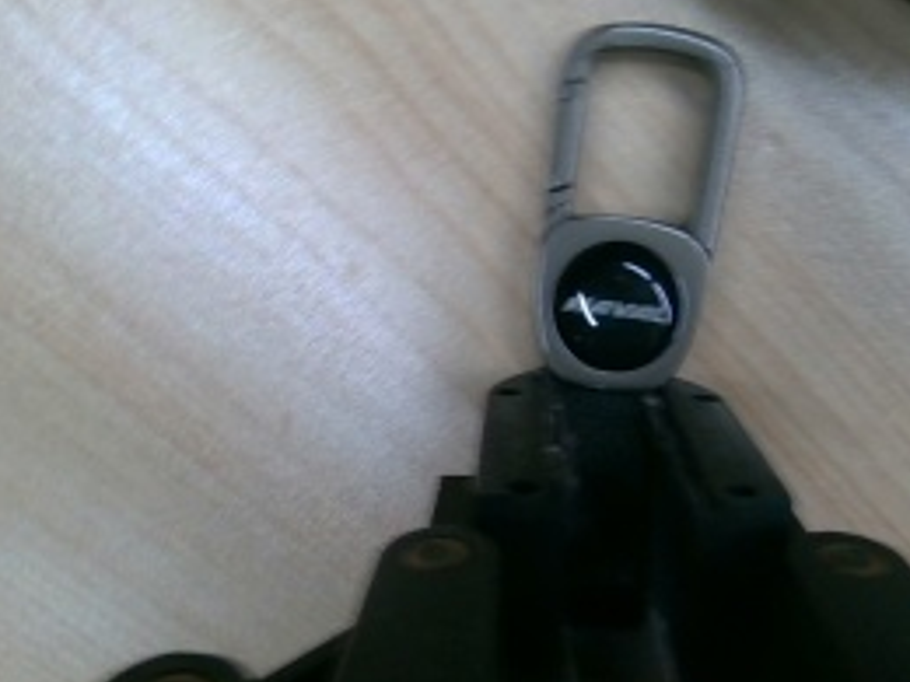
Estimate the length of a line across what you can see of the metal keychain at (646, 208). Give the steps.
Real size ~ 2.2 cm
Edges: (547, 195), (720, 218)
Size in the image = sqrt((720 - 547)**2 + (218 - 195)**2) = 175 px
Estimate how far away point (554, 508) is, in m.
0.072
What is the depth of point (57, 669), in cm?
11.9
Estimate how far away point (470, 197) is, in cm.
9.7
